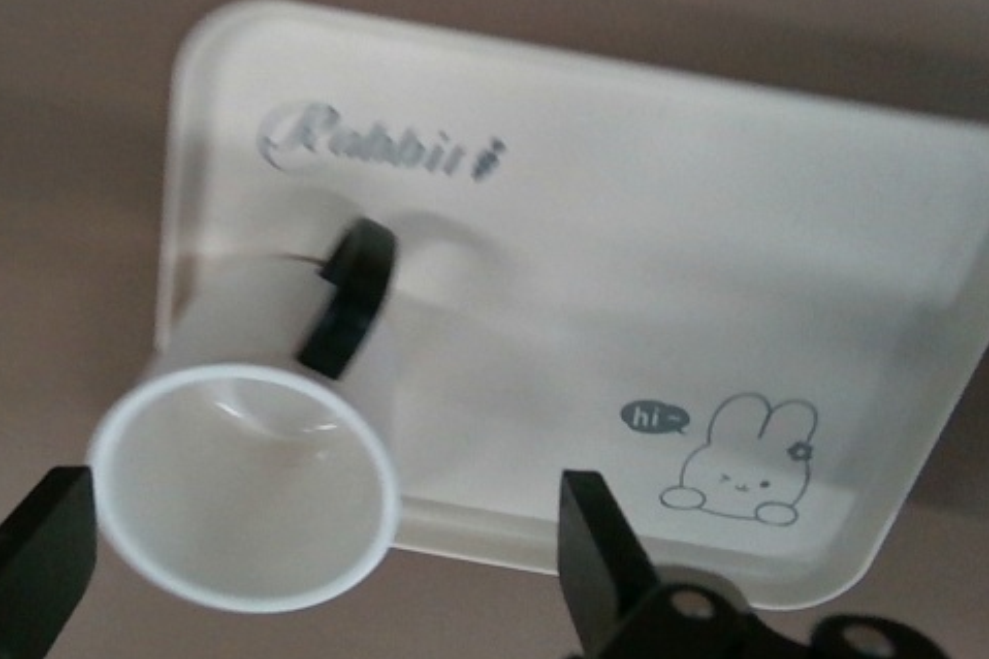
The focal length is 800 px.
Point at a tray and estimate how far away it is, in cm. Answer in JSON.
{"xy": [703, 224], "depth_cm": 29.2}
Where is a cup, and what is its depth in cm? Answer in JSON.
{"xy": [252, 484], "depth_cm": 30.3}
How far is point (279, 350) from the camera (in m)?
0.244
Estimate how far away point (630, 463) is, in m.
0.334
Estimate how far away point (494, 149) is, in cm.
28.7
